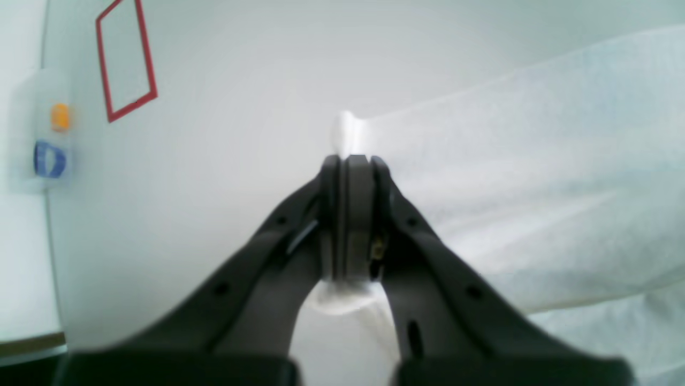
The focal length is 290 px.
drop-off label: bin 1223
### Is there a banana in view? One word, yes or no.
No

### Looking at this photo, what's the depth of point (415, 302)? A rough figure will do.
Approx. 0.08 metres.

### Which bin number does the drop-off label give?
The drop-off label gives bin 1223.

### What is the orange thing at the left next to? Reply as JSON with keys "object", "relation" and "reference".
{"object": "orange thing", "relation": "next to", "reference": "blue thing"}

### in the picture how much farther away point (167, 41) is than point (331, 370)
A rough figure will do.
Approx. 0.13 metres.

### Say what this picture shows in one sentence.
A black two-fingered gripper holds a pale white cloth over a light surface, with a red outlined shape at the upper left and small orange and blue items at the left edge.

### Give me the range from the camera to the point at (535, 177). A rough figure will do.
Approx. 0.16 metres.

